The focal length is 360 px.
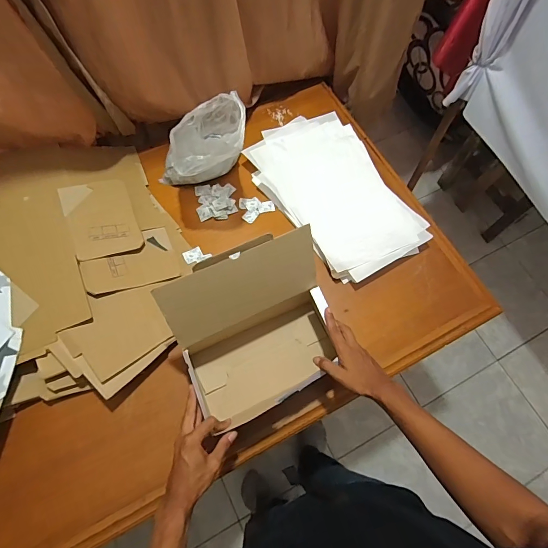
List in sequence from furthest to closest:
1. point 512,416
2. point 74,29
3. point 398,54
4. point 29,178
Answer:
point 512,416
point 398,54
point 29,178
point 74,29

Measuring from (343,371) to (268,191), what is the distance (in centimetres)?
47.1

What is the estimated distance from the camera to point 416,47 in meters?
1.664

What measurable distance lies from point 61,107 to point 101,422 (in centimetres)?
64.2

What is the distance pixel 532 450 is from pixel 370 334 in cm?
105.8

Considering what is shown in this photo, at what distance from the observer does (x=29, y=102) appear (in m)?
0.697

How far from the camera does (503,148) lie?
979mm

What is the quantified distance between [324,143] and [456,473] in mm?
772

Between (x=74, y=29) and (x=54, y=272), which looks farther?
(x=54, y=272)

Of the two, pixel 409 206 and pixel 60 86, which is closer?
pixel 60 86

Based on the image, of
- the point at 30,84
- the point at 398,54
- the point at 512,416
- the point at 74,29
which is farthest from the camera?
the point at 512,416

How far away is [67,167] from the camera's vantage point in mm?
805

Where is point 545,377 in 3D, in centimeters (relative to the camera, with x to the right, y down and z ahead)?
(110.5, 42.1, 145.8)

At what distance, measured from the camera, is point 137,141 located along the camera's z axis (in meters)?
0.942

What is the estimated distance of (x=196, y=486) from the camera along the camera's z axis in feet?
1.662

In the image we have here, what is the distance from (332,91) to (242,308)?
2.355 feet

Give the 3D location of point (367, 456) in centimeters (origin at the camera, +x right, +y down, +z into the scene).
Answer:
(34.7, 67.6, 132.6)

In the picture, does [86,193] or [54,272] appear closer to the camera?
[54,272]

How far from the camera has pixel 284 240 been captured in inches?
26.16

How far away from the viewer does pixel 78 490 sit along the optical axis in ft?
2.091

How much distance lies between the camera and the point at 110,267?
2.402 feet

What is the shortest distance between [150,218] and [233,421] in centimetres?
48.0

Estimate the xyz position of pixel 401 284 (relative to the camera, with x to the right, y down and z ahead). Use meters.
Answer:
(0.281, 0.022, 0.790)
